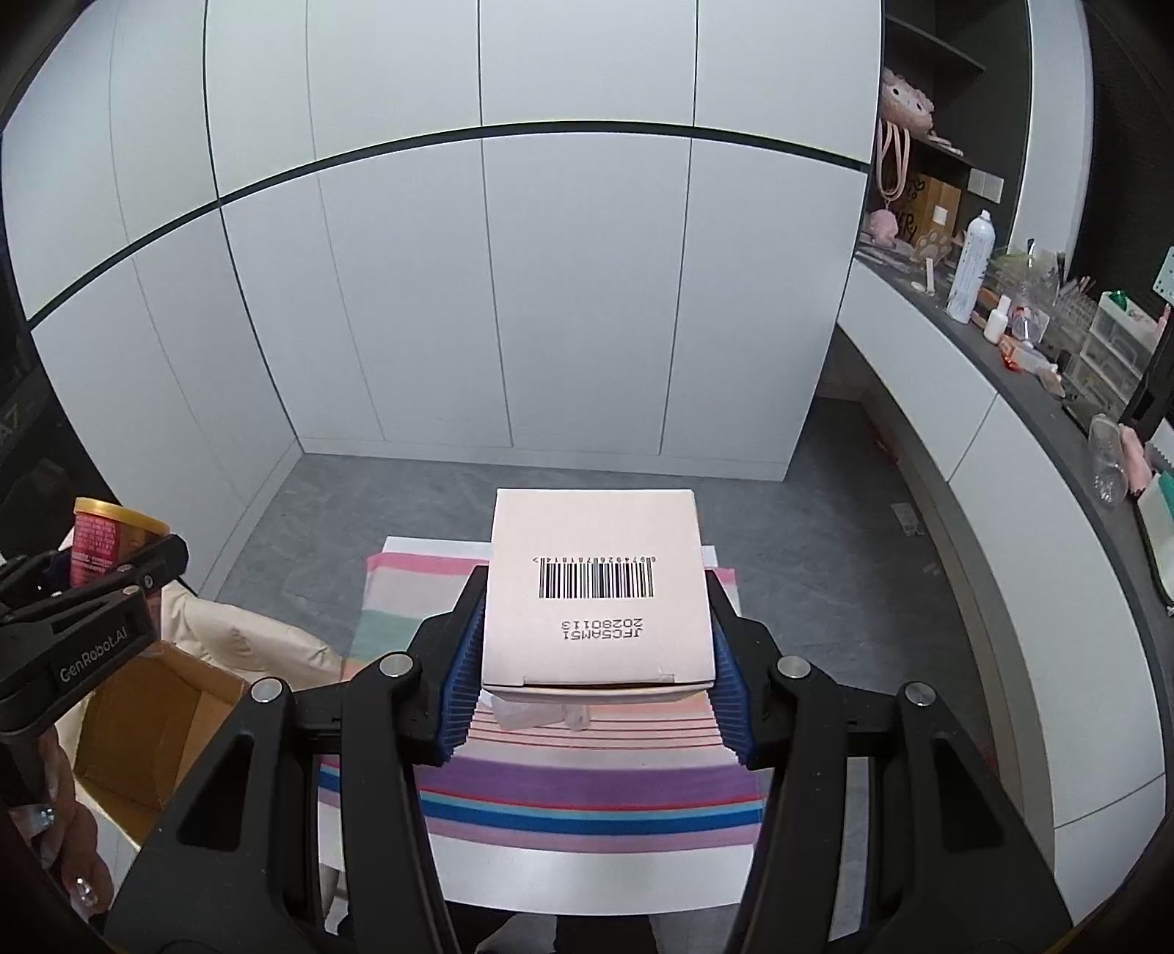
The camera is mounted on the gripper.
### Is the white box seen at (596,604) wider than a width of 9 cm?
nope

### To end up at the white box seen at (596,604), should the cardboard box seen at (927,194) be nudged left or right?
left

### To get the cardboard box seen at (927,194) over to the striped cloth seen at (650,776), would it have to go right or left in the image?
left

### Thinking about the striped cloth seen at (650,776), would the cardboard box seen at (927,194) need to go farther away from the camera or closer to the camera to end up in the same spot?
closer

